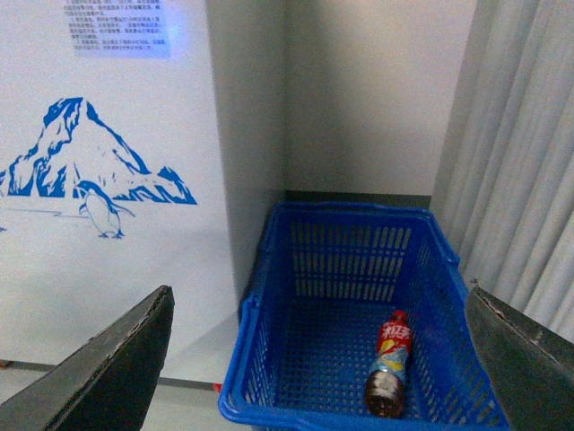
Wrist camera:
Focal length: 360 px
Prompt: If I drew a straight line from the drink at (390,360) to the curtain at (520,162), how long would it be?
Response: 39.8 cm.

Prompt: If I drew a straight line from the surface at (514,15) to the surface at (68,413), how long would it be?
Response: 71.4 cm.

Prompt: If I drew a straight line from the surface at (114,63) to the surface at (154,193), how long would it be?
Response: 14.4 cm.

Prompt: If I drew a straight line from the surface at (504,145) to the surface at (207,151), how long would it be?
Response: 50.5 cm.

